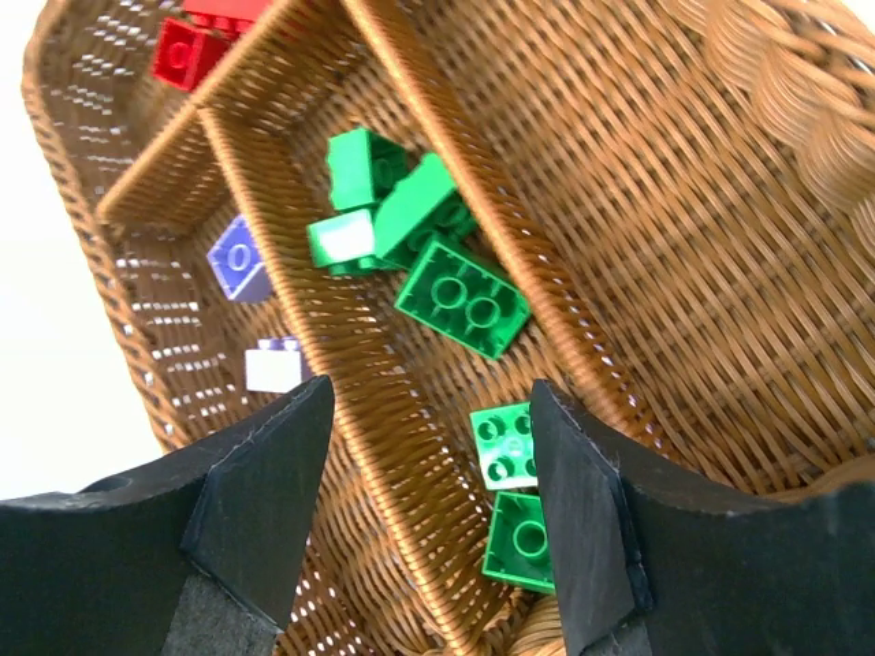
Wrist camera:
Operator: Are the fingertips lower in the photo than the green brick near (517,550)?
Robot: No.
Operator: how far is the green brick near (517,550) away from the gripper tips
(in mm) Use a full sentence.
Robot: The green brick near (517,550) sits 89mm from the gripper's fingertips.
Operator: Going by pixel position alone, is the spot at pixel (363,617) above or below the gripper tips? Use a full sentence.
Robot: In the picture, the spot at pixel (363,617) is below the gripper tips.
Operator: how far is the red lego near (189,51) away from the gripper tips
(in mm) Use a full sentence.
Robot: The red lego near (189,51) sits 251mm from the gripper's fingertips.
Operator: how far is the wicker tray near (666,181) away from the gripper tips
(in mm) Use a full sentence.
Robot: The wicker tray near (666,181) sits 124mm from the gripper's fingertips.
